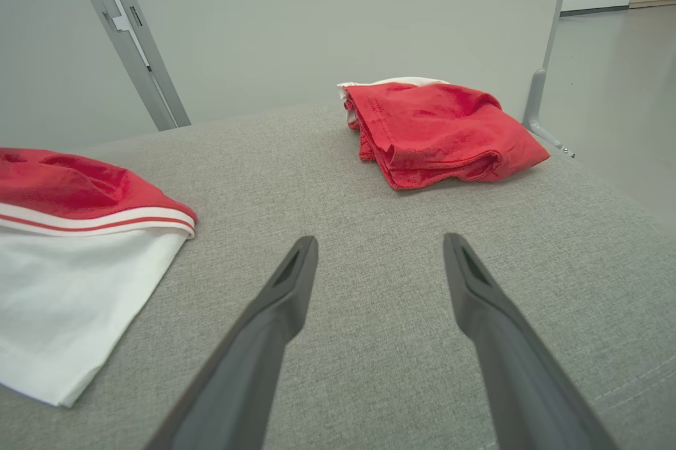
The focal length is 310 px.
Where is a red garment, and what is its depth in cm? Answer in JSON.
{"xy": [441, 135], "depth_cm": 27.1}
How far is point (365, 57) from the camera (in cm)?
75.6
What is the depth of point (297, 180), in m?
0.29
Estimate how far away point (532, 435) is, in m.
0.05
